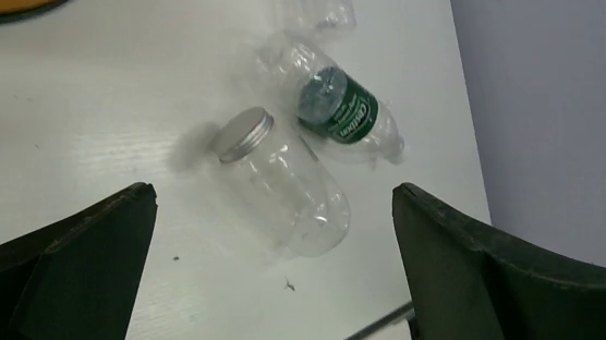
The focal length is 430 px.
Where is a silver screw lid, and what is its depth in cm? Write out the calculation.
Position in the image: (245, 132)
Edge pixels: (219, 157), (265, 111)
Apparent size = √((265 − 219)² + (157 − 111)²) = 65 px
True size ≈ 5.0 cm
Distance from the camera = focal length × true size / apparent size = 430 × 5.0 / 65 = 33.1 cm
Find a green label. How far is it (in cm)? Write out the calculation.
Position in the image: (351, 122)
Edge pixels: (325, 136), (368, 92)
Apparent size = √((368 − 325)² + (136 − 92)²) = 62 px
True size ≈ 6.1 cm
Distance from the camera = focal length × true size / apparent size = 430 × 6.1 / 62 = 42.3 cm
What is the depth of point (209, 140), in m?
0.359
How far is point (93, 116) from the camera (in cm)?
29.2
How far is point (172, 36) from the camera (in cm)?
34.9
